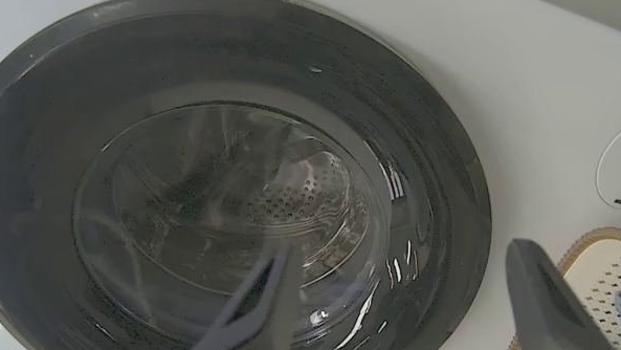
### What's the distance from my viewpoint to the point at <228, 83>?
40.1 cm

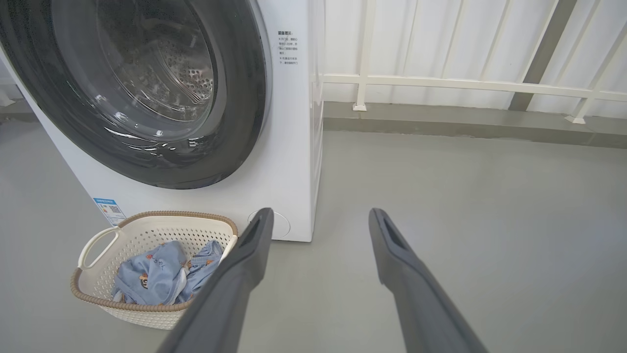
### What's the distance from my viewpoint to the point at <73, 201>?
79.8 cm

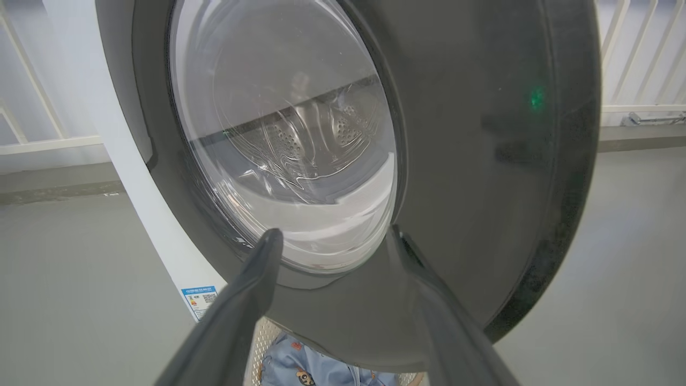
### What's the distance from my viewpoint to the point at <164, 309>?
62.9 cm

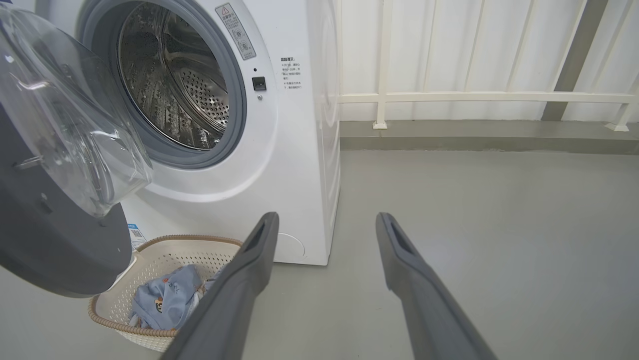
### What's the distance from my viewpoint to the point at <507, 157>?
104.3 cm

